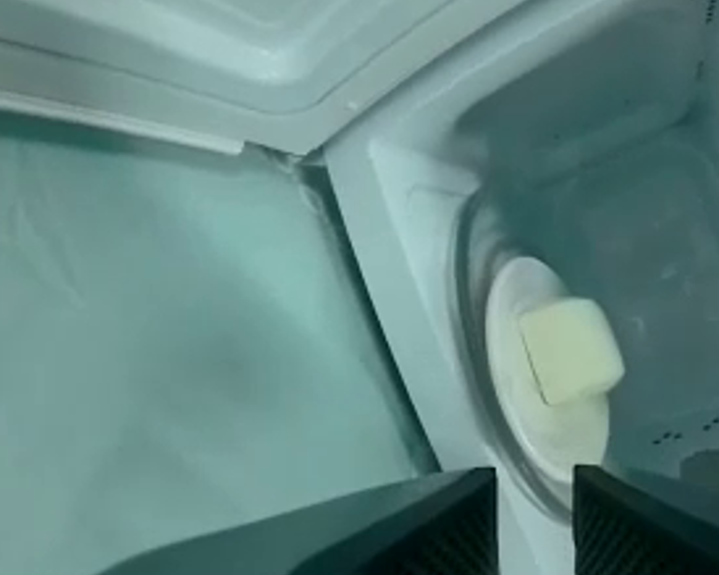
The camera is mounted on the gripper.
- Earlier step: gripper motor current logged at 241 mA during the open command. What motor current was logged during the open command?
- The logged motor current was 241 mA.
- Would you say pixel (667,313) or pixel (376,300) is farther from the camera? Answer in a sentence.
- Pixel (667,313) sits farther back.
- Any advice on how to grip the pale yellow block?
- Grip its sides gently
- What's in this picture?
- A gripper's dark ridged fingers are near a pale yellow block on a white oval piece inside an open white appliance or bin, with a pale greenish surface to the left.
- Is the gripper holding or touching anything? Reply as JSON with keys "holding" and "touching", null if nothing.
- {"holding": null, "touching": null}
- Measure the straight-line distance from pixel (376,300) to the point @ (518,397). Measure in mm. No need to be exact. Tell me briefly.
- Straight line: 83 mm.
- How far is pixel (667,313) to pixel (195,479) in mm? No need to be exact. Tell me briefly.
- About 391 mm.
